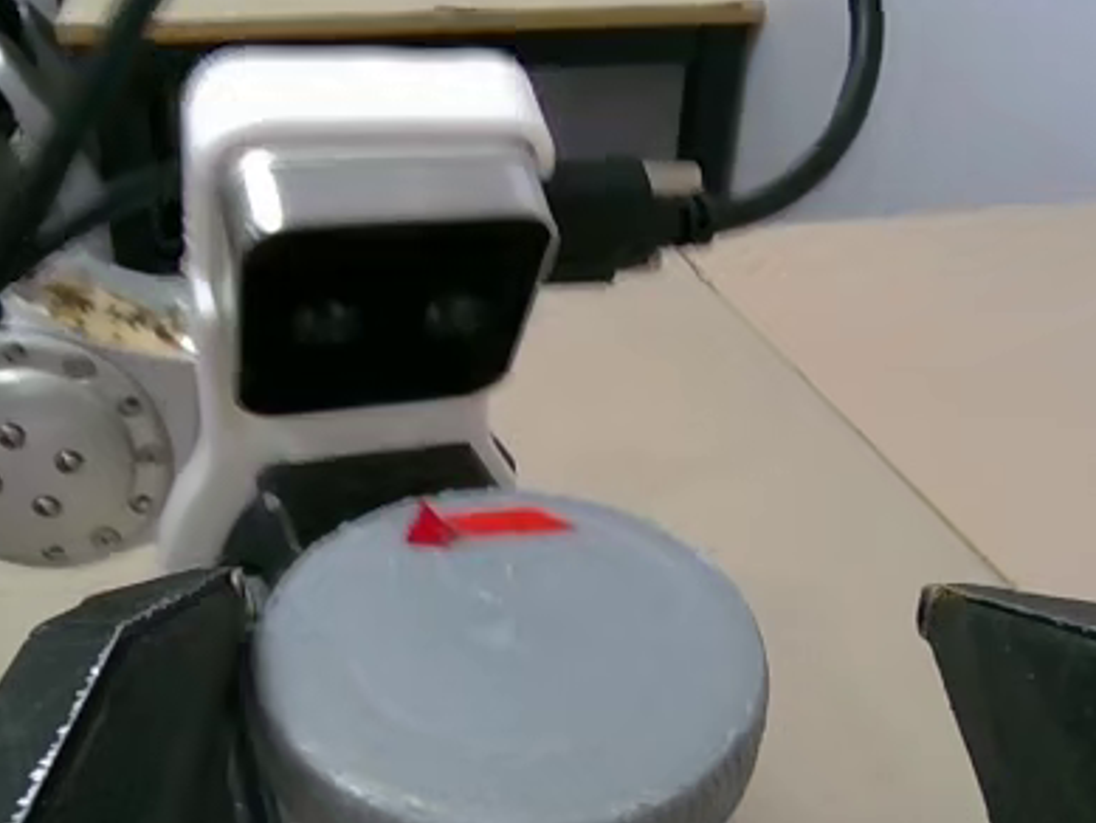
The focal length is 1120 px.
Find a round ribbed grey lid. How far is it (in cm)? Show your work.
Location: (519, 720)
Opposite edges: (260, 698), (764, 698)
Span in the image = 764 - 260 = 504 px
True span ≈ 4.2 cm
Distance = focal length × true span / span in the image = 1120 × 4.2 / 504 = 9.3 cm
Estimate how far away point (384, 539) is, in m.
0.111
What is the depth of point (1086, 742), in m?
0.078
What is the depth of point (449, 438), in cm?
17.6
